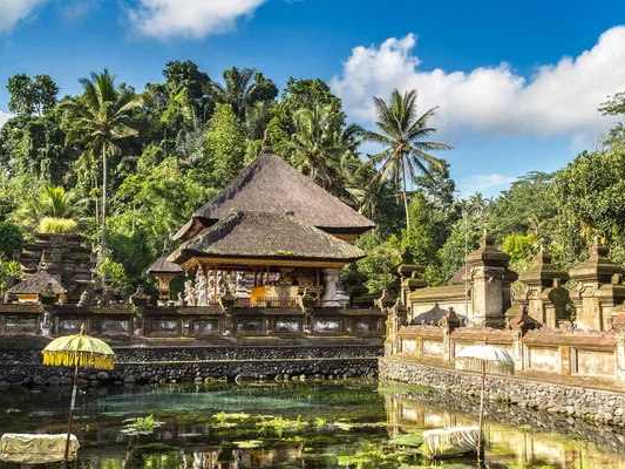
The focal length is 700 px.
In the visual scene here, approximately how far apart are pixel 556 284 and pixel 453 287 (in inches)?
150

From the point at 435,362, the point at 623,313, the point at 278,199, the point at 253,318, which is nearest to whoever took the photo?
the point at 623,313

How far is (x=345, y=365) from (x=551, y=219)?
37.3 meters

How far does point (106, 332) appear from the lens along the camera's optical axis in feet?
72.2

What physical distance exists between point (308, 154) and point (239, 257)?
2640 centimetres

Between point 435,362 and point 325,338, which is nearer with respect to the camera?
point 435,362

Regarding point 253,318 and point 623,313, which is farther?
point 253,318

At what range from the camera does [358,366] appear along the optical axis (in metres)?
23.8

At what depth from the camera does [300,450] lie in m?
11.6

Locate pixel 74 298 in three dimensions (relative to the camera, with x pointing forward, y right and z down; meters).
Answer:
(32.56, -10.97, 2.94)

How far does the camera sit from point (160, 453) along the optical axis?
11.4 metres

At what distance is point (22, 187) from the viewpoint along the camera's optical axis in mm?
63544

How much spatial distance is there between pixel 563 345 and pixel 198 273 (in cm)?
2108

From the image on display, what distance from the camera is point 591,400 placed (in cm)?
1355

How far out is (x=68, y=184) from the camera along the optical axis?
7029 centimetres

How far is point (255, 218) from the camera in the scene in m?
27.6

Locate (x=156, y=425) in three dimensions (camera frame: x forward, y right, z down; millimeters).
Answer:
(13961, -3087, 3773)

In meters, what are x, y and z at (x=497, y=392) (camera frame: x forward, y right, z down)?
(16.62, 4.41, 3.75)

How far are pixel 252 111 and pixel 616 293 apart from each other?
52.6 m

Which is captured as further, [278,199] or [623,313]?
[278,199]

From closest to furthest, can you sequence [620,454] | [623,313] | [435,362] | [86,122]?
[620,454]
[623,313]
[435,362]
[86,122]

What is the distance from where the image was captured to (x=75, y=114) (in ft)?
163

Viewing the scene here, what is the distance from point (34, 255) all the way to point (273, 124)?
92.1 ft
